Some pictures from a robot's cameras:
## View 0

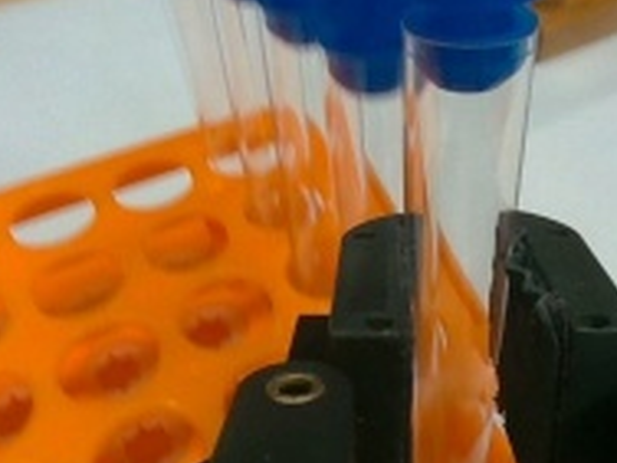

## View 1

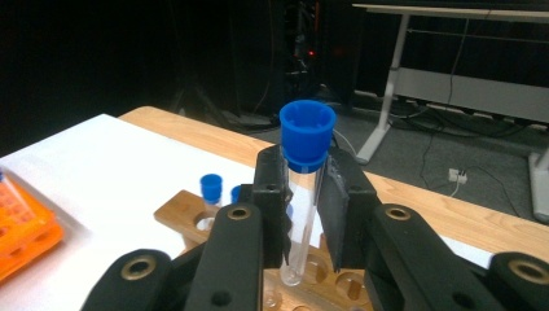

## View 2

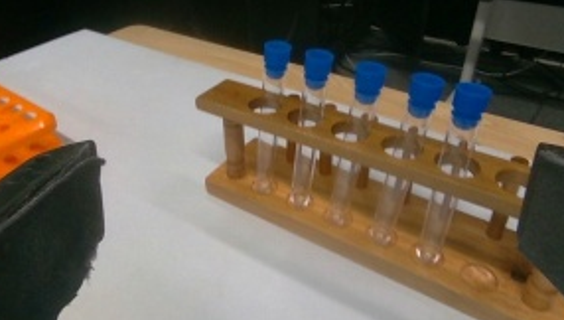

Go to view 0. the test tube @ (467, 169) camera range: 71 mm
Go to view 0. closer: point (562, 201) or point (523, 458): point (523, 458)
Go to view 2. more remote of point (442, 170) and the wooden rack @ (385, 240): the wooden rack @ (385, 240)
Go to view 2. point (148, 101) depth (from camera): 455 mm
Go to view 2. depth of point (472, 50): 1597 mm
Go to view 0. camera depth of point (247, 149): 142 mm
